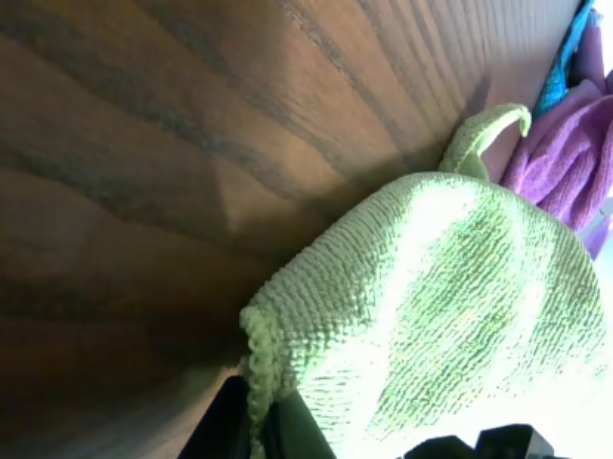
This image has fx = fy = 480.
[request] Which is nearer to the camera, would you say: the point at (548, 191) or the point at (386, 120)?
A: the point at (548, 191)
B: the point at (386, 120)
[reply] B
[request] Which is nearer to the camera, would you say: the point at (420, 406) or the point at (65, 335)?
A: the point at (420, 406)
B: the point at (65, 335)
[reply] B
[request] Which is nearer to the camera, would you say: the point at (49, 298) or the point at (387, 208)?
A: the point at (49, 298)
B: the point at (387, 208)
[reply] A
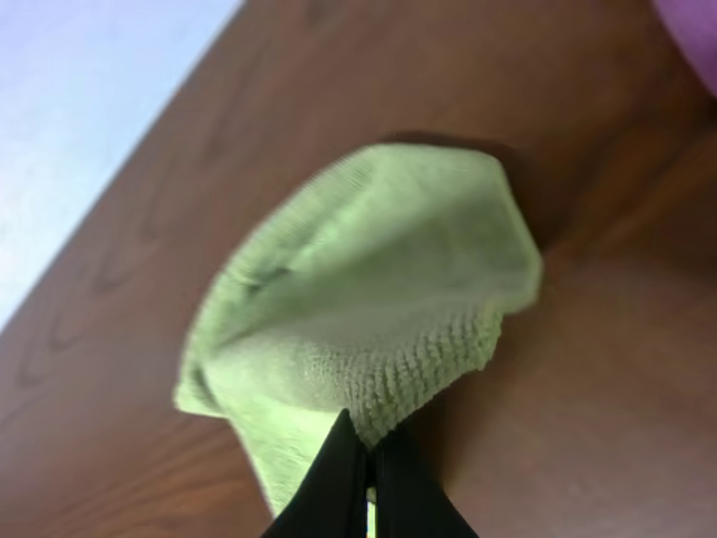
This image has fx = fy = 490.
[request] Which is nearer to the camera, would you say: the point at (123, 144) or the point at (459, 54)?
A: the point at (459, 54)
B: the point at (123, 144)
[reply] A
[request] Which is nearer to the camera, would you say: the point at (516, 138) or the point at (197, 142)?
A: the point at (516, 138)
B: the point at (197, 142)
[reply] A
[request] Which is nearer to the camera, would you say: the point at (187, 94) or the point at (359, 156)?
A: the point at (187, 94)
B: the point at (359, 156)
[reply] B
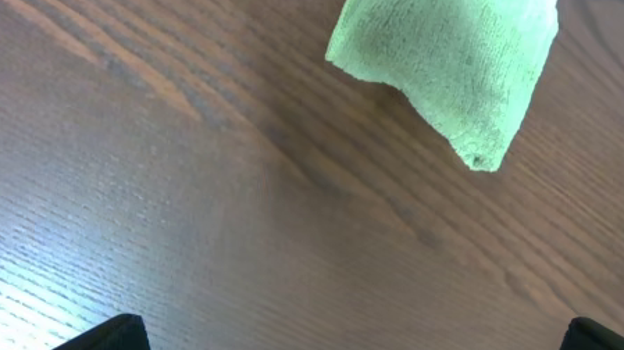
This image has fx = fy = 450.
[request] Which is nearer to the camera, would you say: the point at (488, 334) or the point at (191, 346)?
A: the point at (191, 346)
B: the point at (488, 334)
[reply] A
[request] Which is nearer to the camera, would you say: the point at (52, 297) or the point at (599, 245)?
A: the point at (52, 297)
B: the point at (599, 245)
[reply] A
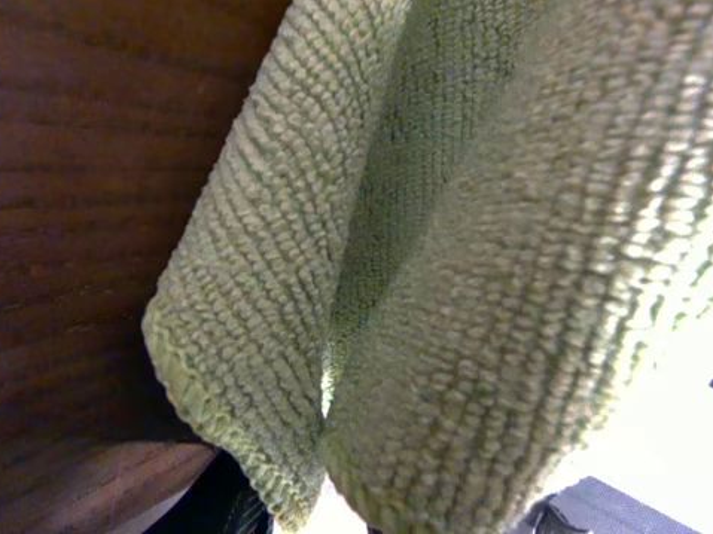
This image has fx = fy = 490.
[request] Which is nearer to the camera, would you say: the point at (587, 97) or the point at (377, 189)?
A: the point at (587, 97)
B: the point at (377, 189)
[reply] A
